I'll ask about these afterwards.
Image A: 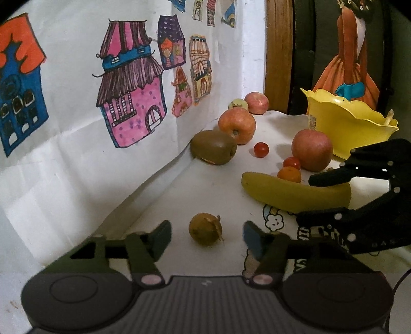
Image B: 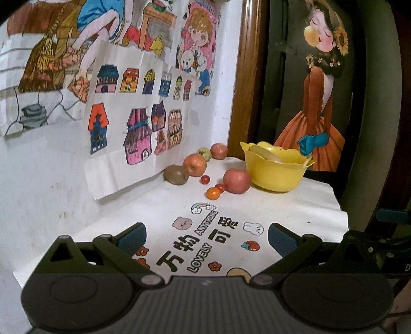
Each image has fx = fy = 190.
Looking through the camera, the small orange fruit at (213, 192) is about 43.0 cm away.
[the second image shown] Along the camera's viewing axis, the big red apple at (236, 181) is 45.8 cm out.
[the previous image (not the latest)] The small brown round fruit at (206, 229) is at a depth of 15.5 cm.
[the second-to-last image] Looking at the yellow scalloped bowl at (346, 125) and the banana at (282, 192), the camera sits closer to the banana.
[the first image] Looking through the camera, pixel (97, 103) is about 11.5 cm away.
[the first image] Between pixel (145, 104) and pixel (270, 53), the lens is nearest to pixel (145, 104).
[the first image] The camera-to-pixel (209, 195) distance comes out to 22.3 cm.
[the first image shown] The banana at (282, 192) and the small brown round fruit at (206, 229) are 9.3 cm apart.
